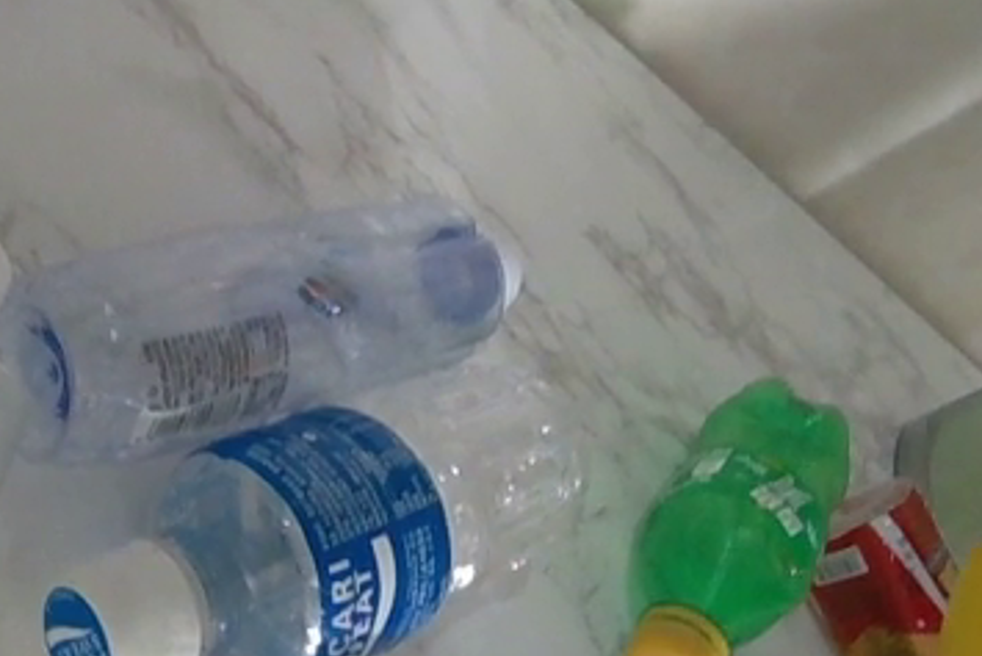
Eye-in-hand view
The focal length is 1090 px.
1. Compared with the translucent bottle near (159, 344), does the yellow cap near (681, 654) have more room between it and the photo's bottom edge?
no
2. Putting the yellow cap near (681, 654) and the translucent bottle near (159, 344) in a lunchbox without changing their sideways order in the image, on which side does the yellow cap near (681, 654) end up: left or right?
right
3. Seen from the camera, does reaching the yellow cap near (681, 654) from its right put the hand between the translucent bottle near (159, 344) and the yellow cap near (681, 654)?
no
4. Tearing strips off a print of this image starting at its top, which of the translucent bottle near (159, 344) or the yellow cap near (681, 654) is torn away first?
the translucent bottle
